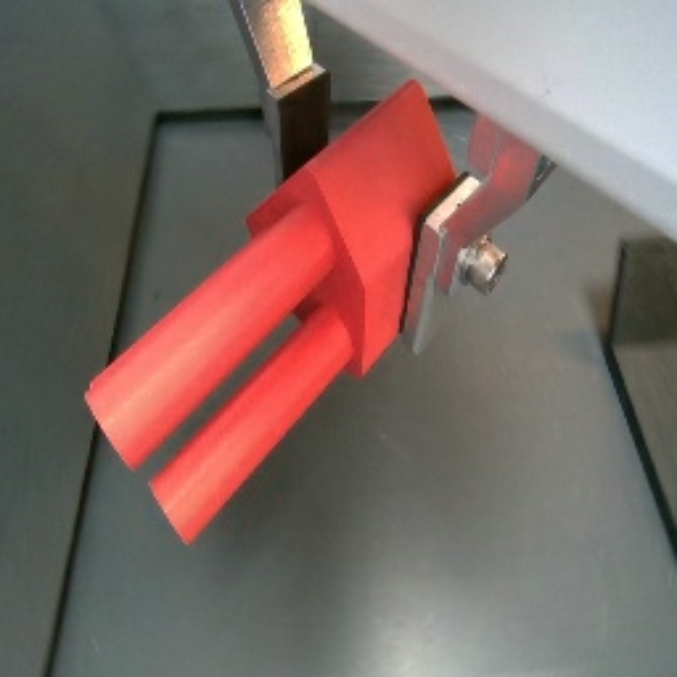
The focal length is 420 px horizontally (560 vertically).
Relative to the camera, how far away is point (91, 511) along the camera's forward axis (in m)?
0.178

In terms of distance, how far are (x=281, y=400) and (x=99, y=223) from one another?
0.155 m

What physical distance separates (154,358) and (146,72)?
0.232 meters

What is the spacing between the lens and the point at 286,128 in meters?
0.147

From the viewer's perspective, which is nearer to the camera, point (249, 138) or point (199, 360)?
point (199, 360)

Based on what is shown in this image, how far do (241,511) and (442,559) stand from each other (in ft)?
0.283

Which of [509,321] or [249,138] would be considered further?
[249,138]

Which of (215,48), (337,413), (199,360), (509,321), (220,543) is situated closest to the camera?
(199,360)

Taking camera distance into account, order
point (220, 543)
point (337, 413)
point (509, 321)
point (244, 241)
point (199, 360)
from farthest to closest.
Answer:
point (244, 241), point (509, 321), point (337, 413), point (220, 543), point (199, 360)

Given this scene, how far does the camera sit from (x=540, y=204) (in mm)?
251

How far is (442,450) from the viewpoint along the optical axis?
0.623ft

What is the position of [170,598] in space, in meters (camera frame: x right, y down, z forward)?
(-0.064, 0.078, 0.165)

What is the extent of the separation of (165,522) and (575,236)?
247mm

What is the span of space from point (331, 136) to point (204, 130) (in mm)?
85

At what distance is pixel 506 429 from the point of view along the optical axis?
0.194 metres

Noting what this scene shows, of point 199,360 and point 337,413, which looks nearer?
point 199,360

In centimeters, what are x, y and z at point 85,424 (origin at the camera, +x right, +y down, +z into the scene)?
(-10.9, 2.8, 18.3)

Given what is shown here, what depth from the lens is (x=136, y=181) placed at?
24.3 centimetres

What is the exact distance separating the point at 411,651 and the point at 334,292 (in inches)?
4.37

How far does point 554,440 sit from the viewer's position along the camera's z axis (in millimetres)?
192

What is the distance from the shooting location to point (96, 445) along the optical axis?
0.190 m

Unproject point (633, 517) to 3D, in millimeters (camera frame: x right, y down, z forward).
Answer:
(132, 57, 178)

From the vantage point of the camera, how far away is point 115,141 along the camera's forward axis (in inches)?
9.36
